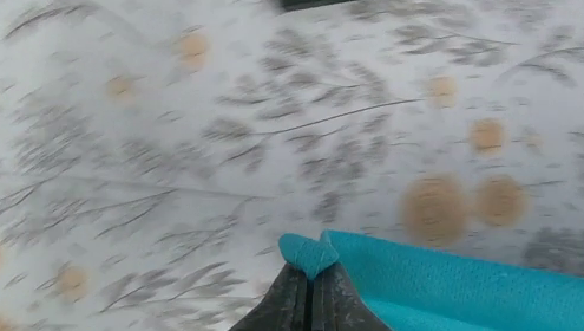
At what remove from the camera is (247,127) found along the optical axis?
10.76 inches

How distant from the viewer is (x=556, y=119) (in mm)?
300

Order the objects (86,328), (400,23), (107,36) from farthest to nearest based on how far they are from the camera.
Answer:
(400,23)
(107,36)
(86,328)

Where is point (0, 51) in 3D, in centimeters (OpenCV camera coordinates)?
(-14.2, -5.5, 26.2)

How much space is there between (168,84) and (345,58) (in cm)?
9.6

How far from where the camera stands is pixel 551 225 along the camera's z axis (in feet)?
0.954

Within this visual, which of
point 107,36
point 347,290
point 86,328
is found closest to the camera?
point 347,290

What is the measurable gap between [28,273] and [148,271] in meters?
0.056

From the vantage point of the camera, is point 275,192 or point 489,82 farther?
point 489,82

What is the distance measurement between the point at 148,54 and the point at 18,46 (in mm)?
61

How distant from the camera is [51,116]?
261 mm

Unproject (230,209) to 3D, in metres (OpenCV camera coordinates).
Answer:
(-0.032, 0.024, 0.266)

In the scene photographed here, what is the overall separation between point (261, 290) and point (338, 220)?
0.055 meters

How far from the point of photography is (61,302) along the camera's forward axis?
249 millimetres

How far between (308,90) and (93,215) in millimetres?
128

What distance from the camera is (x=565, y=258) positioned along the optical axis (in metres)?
0.289

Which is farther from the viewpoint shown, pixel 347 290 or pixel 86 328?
pixel 86 328

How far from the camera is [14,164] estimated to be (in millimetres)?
255

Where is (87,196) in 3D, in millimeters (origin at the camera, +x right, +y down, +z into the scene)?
(-101, 16, 258)

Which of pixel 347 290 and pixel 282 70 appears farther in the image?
pixel 282 70

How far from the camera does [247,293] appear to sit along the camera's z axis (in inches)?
10.30

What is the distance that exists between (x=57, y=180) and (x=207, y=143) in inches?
2.95

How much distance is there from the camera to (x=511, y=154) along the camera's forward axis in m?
0.293
